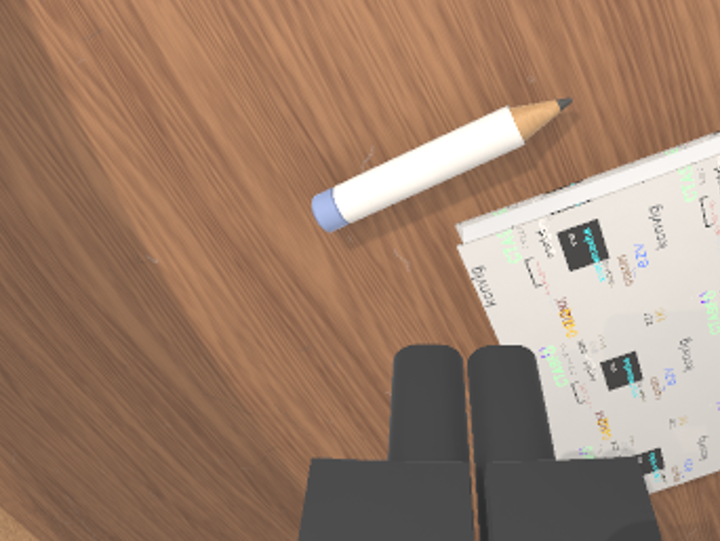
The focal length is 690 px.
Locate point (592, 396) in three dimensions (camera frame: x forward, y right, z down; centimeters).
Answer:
(25.8, 9.0, 5.1)

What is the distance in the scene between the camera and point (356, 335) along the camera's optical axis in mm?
267

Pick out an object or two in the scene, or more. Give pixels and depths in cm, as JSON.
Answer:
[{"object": "marker", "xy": [432, 163], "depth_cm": 20.8}]

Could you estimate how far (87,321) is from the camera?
0.908ft

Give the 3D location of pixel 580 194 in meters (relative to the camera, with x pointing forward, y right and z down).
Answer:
(0.218, 0.072, -0.024)

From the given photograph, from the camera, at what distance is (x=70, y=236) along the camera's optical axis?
25.3cm

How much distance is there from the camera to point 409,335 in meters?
0.27

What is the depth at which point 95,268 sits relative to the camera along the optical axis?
260mm

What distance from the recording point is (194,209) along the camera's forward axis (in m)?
0.24

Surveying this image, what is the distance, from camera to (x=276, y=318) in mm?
265

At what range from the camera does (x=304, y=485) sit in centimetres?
32.5
